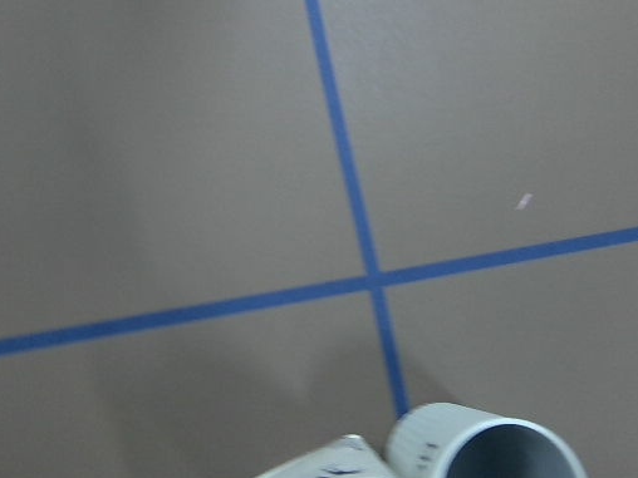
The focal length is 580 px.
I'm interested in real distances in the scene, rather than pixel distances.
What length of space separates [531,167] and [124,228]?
0.927 ft

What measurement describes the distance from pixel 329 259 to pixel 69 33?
229mm

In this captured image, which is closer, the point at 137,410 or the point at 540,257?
the point at 137,410

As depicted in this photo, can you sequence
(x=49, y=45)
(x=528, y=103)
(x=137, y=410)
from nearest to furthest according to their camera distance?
(x=137, y=410)
(x=49, y=45)
(x=528, y=103)

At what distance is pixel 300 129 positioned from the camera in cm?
39.8

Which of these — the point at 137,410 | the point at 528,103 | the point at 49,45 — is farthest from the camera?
the point at 528,103

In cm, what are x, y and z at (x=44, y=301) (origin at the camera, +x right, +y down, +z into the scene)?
(-16.9, 3.9, 36.0)

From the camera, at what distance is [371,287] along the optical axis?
389 millimetres

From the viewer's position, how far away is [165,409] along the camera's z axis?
0.360 metres

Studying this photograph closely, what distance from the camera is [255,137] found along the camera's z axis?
1.289ft

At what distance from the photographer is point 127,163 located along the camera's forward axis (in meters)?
0.379

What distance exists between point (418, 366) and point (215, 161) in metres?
0.191

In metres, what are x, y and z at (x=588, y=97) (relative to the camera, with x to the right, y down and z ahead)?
(0.199, -0.105, 0.431)

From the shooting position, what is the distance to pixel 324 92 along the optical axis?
0.404m

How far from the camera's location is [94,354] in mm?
359

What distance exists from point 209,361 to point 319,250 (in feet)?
0.330

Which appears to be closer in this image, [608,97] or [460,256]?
[460,256]

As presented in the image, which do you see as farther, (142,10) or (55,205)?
(142,10)

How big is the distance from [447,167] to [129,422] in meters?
0.266

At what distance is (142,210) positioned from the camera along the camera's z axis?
37.6 cm

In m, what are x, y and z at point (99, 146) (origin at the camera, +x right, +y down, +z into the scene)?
(-0.142, -0.060, 0.378)

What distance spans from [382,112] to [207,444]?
0.813ft

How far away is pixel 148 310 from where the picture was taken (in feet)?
1.205
